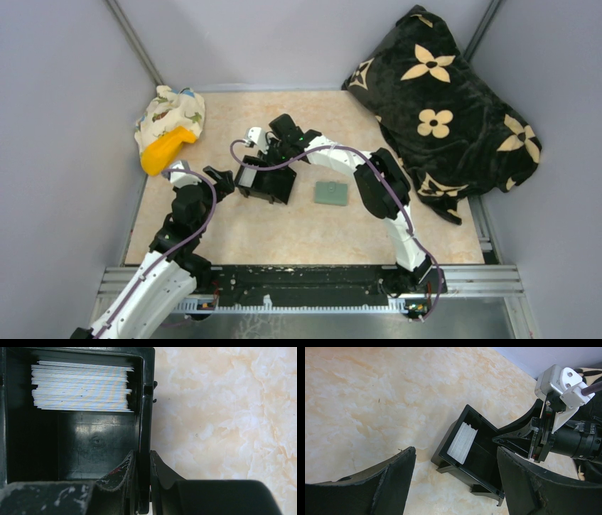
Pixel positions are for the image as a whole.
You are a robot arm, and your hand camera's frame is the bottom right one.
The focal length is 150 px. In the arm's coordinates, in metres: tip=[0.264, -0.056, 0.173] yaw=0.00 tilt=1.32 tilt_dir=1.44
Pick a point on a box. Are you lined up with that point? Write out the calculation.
Box: pixel (479, 462)
Spot straight below the gripper: (415, 473)
Offset right in the picture ≈ 0.138 m
Offset up in the picture ≈ 0.031 m
Picture right, in the arm's axes = (cos(yaw), sin(yaw)) = (cos(0.00), sin(0.00)) = (1.000, 0.000)
Picture up, in the arm's axes = (-sin(yaw), cos(yaw)) = (0.000, 1.000)
Move = offset right · picture right + offset up · picture up = 0.138 · (1.000, 0.000) + 0.031 · (0.000, 1.000) = (0.138, 0.031) m
Target = tip + move = (0.264, -0.056) + (0.138, 0.031) = (0.402, -0.025) m
Length of the move = √(0.138² + 0.031²) = 0.141 m
Lined up (within 0.02 m)? 0.141 ≥ 0.02, so no
